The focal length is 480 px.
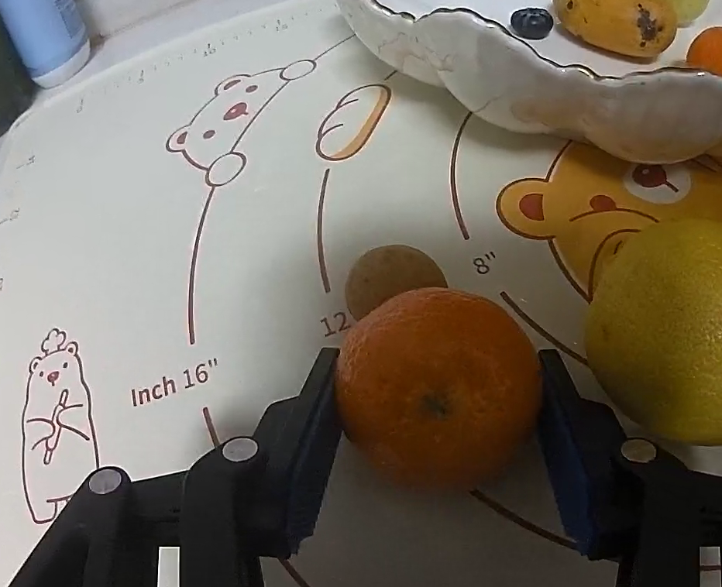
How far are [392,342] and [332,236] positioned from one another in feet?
0.26

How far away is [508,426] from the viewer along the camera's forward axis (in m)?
0.09

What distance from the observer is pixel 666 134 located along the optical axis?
110mm

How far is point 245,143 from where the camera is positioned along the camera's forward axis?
20.5 centimetres

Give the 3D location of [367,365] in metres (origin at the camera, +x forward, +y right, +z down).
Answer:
(0.098, 0.001, 0.015)

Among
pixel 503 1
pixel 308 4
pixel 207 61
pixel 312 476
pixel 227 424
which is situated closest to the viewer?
pixel 312 476

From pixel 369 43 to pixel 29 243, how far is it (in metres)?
0.19

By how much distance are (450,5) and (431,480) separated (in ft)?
0.83

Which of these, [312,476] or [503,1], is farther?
[503,1]

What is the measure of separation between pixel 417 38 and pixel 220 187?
10.4 cm

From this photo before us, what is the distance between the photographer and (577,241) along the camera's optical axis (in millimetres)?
149

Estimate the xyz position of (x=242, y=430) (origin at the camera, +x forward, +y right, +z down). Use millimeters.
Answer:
(134, -36, 41)

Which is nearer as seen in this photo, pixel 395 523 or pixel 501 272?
pixel 395 523

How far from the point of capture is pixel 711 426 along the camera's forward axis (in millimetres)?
77

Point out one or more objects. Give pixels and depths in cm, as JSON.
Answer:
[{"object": "orange mandarin", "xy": [435, 387], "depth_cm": 9.0}, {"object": "large lemon", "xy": [699, 331], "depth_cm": 7.4}, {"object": "mat", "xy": [133, 255], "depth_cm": 17.9}]

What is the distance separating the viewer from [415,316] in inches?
3.90

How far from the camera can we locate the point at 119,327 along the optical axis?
0.16 meters

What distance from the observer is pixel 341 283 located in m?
0.16
